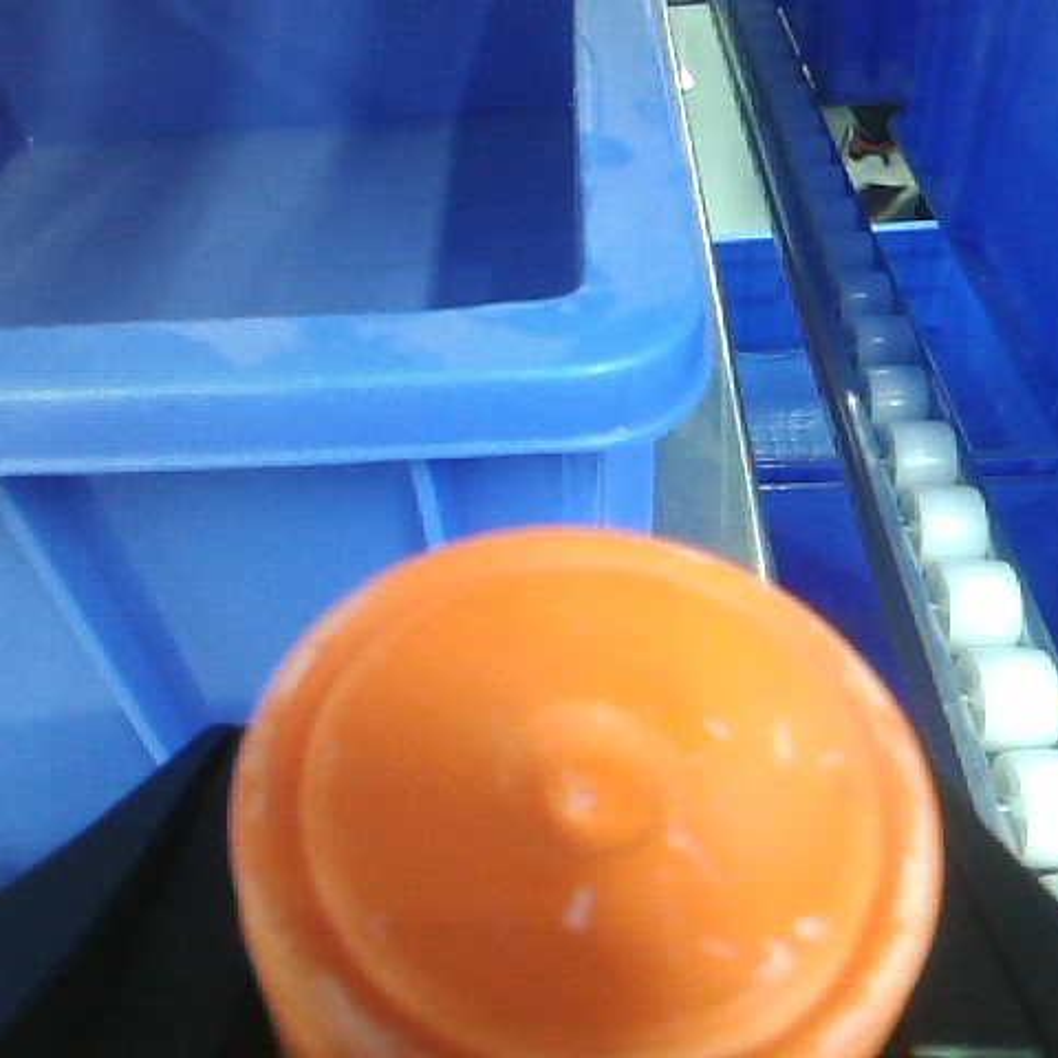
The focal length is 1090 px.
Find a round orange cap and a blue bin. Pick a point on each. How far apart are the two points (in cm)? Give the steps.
Round orange cap: pixel (585, 774), depth ≈ 7.5 cm
Blue bin: pixel (298, 353), depth ≈ 15.7 cm
Difference across the image ≈ 5.4 cm
Depth difference = 15.7 - 7.5 = 8.2 cm
Total distance = √(difference across the image² + depth difference²) = √(5.4² + 8.2²) = 9.8 cm
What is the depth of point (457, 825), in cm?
7.4
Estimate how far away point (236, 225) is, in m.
0.502
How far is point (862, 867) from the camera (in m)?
0.073
